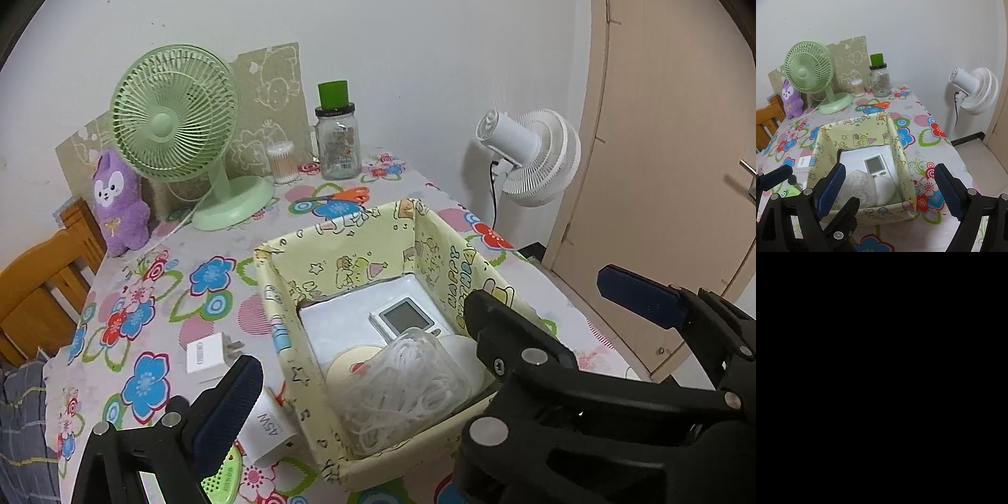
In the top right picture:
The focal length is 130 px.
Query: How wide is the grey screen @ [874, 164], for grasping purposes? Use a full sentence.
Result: Side to side, the width of the grey screen @ [874, 164] is about 3.3 cm.
